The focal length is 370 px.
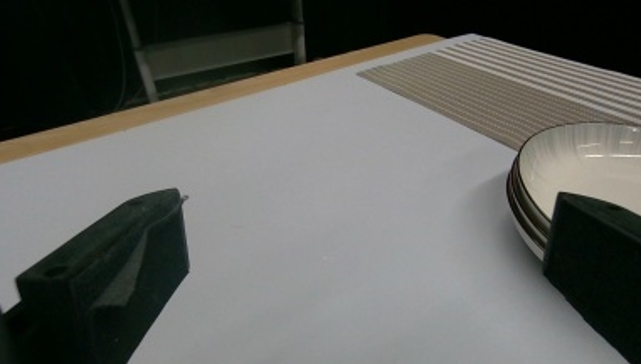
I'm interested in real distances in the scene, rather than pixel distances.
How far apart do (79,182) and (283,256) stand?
0.21 metres

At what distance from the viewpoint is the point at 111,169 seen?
13.33 inches

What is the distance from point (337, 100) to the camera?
447 mm

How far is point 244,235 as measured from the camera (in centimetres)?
26.9

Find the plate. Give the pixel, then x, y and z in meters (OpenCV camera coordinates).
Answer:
[611,162], at (0.239, -0.016, 0.293)

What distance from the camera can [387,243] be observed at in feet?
0.85

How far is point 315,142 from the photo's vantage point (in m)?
0.37

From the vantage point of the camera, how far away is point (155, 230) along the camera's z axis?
0.243 feet

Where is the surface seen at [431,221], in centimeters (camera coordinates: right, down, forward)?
(8.5, 3.0, 27.7)

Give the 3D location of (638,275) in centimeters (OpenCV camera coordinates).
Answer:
(5.8, 1.7, 6.5)

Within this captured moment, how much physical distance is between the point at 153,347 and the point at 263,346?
6.0 cm

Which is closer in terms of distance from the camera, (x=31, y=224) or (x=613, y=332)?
(x=613, y=332)

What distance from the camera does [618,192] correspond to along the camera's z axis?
0.28 meters

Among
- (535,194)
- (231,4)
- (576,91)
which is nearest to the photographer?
(535,194)

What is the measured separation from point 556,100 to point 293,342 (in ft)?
1.38

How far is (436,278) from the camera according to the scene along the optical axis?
0.23 m

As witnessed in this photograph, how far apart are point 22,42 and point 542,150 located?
5.300ft

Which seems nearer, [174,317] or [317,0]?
[174,317]
